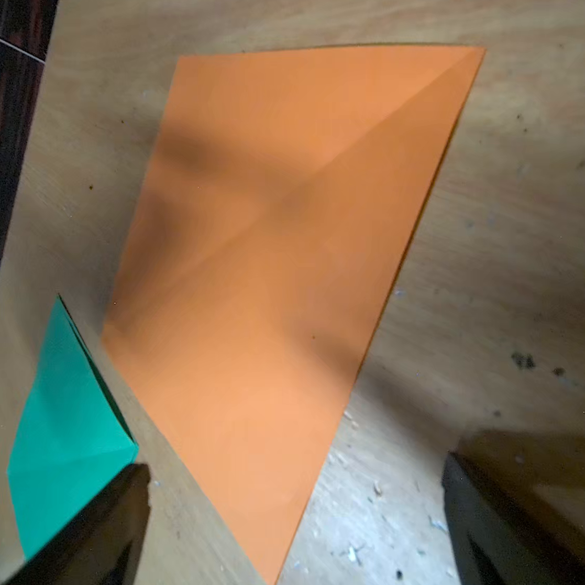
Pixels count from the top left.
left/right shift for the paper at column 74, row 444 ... 6 inches to the left
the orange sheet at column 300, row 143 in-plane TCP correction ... 0 inches to the right, then 3 inches up
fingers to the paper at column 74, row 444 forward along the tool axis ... 5 inches
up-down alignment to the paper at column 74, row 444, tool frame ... 5 inches down
